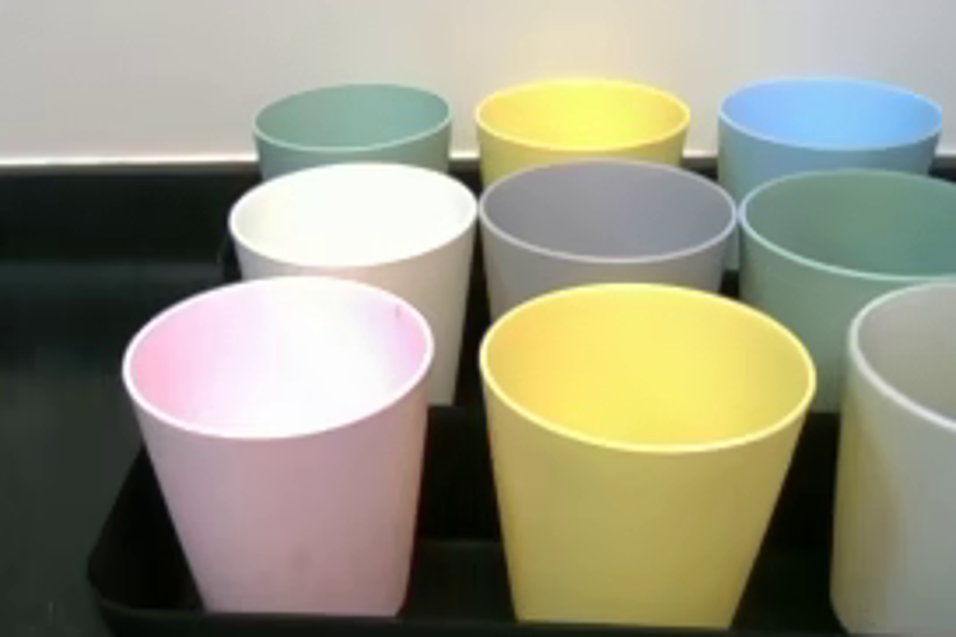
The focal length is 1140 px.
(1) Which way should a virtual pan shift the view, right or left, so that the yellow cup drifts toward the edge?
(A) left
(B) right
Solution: (A)
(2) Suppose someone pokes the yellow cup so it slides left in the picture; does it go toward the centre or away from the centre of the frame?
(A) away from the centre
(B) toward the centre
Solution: (B)
